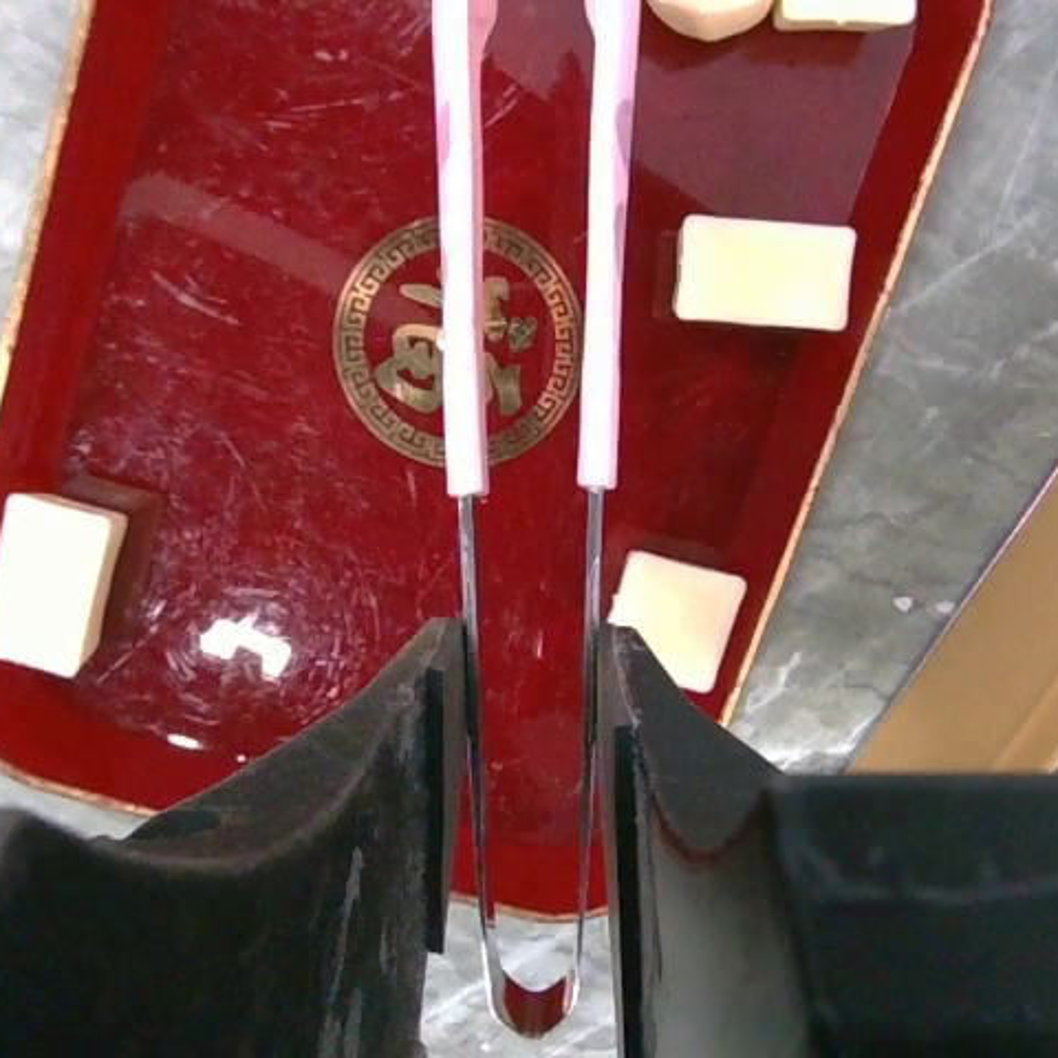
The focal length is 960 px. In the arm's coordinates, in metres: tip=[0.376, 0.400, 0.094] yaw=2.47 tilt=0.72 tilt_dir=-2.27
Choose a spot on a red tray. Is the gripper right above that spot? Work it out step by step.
Red tray: pixel (214, 397)
Going straight down, the gripper lands at: (541, 555)
Error right in the image ≈ -0.073 m
Error up in the image ≈ 0.037 m
Image right, in the arm's axes = (cos(yaw), sin(yaw)) = (cos(2.47), sin(2.47)) = (-0.783, 0.622)
Image up, in the arm's axes = (-sin(yaw), cos(yaw)) = (-0.622, -0.783)
Move = error right · image right + error up · image up = -0.073 · (-0.783, 0.622) + 0.037 · (-0.622, -0.783) = (0.034, -0.074) m
Target = tip + move = (0.376, 0.400) + (0.034, -0.074) = (0.410, 0.326) m
Distance to move = √(0.034² + (-0.074)²) = 0.081 m
Lined up (within 0.02 m)? 0.081 ≥ 0.02, so no
